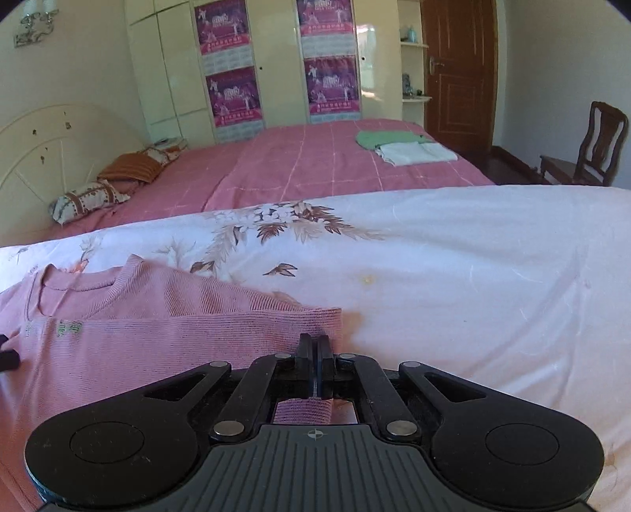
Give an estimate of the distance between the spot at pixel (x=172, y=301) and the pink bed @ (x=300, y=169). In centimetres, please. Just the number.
90.5
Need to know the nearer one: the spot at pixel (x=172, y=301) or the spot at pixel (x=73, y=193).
spot at pixel (x=172, y=301)
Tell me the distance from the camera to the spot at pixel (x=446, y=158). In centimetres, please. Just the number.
97.6
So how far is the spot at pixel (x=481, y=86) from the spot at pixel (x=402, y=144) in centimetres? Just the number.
207.7
